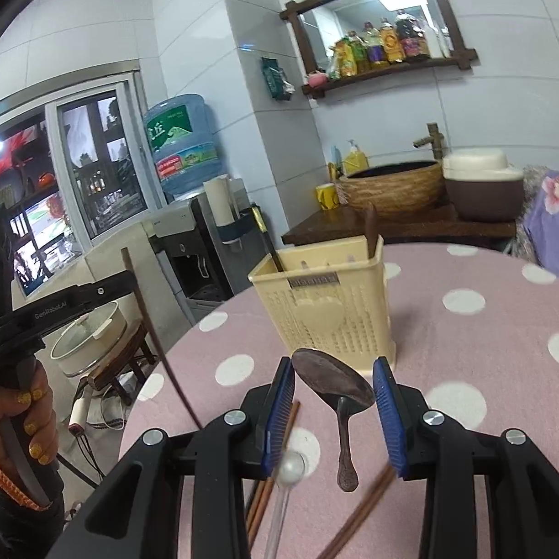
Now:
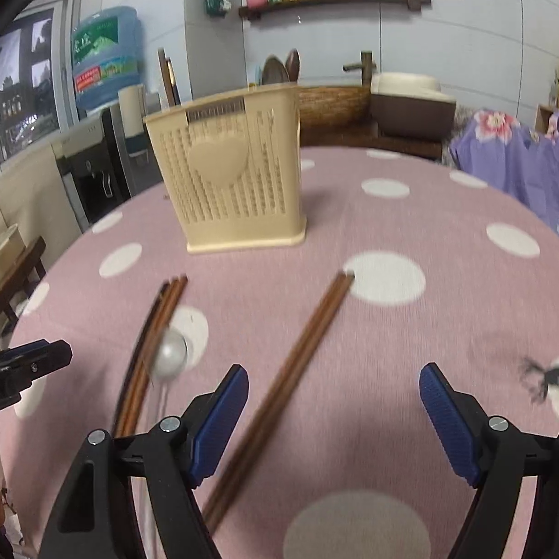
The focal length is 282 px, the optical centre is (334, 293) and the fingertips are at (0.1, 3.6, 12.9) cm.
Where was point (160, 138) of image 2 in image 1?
[266, 294]
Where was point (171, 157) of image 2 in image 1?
[278, 309]
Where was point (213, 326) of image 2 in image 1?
[324, 446]
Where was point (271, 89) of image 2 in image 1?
[360, 267]
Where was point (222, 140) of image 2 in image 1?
[322, 303]
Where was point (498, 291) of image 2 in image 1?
[544, 413]
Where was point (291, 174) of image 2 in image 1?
[381, 325]
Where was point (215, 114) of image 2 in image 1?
[314, 283]
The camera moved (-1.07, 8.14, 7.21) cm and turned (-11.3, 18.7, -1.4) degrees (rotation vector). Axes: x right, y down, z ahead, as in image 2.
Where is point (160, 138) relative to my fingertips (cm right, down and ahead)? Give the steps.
In image 1: (266, 294)
Lens distortion: too large to triangulate
Estimated depth: about 18.7 cm
Right of the camera: about -15.6 cm
Down from the camera: about -13.9 cm
From the fingertips = (right, down, depth) - fingertips = (-15.6, -13.9, 18.7) - (0.1, 3.6, 12.9) = (-15.7, -17.5, 5.8) cm
Would closing now pinch that exact spot? no
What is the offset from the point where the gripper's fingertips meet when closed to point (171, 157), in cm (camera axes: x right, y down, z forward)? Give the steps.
In image 1: (278, 309)
Lens distortion: too large to triangulate
Estimated depth: about 20.2 cm
Right of the camera: about -14.8 cm
Down from the camera: about -12.3 cm
From the fingertips = (right, down, depth) - fingertips = (-14.8, -12.3, 20.2) - (0.1, 3.6, 12.9) = (-14.9, -15.9, 7.3) cm
Would closing now pinch that exact spot? no
